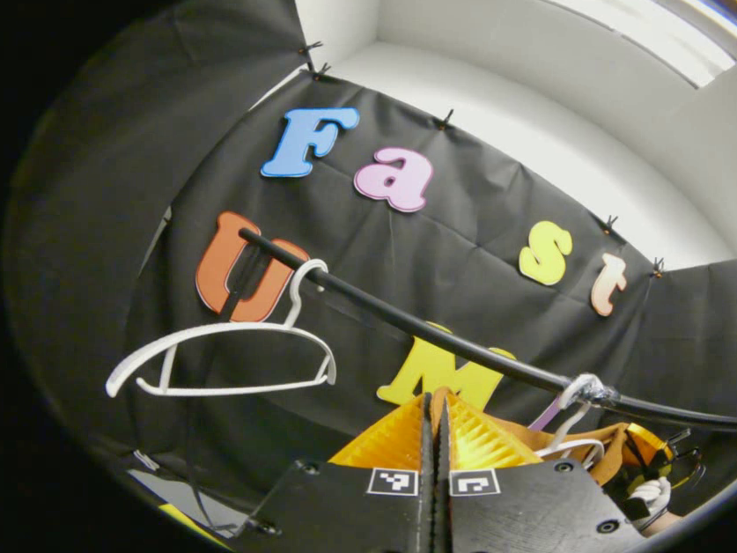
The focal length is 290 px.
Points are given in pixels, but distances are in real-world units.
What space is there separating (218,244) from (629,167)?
2303mm

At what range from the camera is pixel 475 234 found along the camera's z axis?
728mm

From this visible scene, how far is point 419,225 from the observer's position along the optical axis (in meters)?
0.735

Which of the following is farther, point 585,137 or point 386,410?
point 585,137

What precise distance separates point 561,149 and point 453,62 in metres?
0.977

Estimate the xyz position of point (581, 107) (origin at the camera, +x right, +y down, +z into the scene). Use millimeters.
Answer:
(1353, -1343, 1171)

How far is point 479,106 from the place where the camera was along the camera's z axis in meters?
1.166

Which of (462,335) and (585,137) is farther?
(585,137)

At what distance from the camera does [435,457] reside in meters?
0.081

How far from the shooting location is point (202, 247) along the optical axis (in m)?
0.707

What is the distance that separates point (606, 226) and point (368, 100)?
978 mm

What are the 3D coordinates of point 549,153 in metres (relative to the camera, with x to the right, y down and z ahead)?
(0.904, -0.743, 1.112)

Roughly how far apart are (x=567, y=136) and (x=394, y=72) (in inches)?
44.23

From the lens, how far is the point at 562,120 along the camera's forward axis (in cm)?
118.4

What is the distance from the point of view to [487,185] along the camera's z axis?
755mm

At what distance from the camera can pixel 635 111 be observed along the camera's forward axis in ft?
2.827

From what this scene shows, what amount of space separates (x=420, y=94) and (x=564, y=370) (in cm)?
155.3

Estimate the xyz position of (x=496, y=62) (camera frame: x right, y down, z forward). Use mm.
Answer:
(718, -1638, 1207)

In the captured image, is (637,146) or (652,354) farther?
(637,146)

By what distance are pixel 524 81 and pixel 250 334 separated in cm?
218.2

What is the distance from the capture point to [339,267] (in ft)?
2.332
